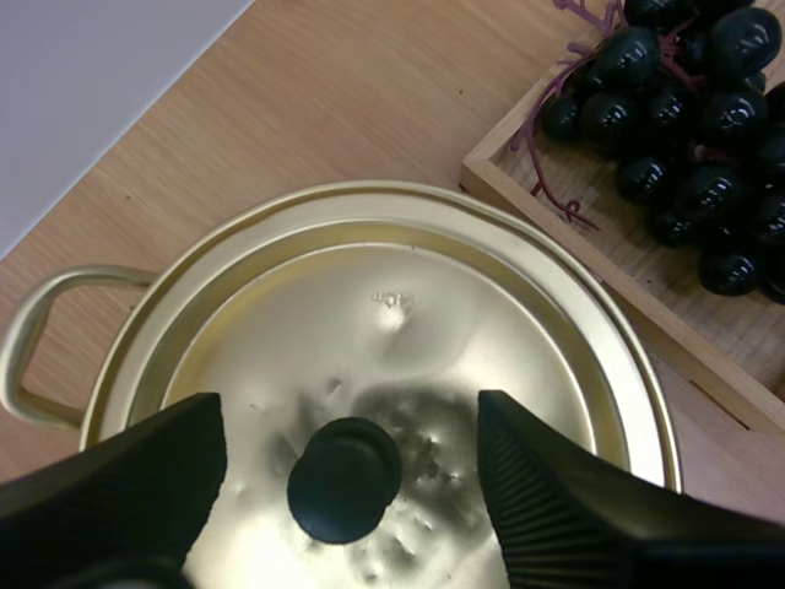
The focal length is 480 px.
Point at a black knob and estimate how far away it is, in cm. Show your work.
Location: (346, 480)
Opposite edges: (310, 537), (378, 426)
Size in pixels = √((378 - 310)² + (537 - 426)²) = 130 px
Physical size ≈ 3.2 cm
Depth = focal length · physical size / size in pixels = 480 · 3.2 / 130 = 11.8 cm
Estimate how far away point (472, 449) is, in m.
0.134
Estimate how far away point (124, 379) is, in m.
0.147
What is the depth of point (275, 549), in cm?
13.6
